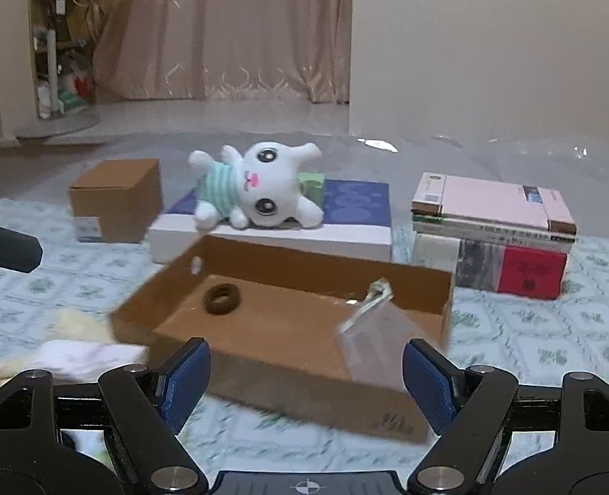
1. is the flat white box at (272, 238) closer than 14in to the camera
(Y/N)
N
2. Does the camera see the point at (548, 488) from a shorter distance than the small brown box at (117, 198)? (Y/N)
Y
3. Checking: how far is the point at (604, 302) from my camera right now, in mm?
around 551mm
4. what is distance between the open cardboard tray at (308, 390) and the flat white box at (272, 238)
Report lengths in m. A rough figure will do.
around 0.29m
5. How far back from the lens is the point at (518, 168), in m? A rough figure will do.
around 1.12m
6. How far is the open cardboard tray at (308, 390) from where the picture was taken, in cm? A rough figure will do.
around 38cm
